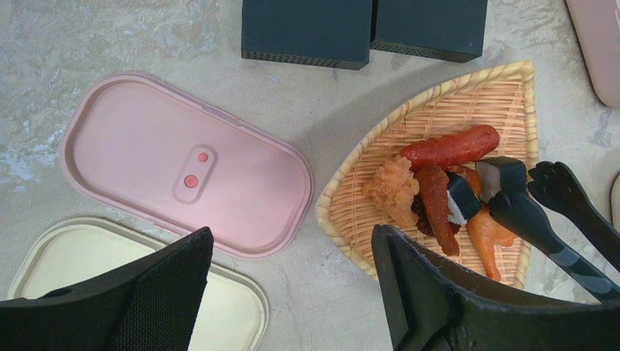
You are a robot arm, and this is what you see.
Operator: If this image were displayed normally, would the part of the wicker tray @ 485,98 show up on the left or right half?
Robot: right
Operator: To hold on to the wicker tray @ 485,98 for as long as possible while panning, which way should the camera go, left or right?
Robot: right
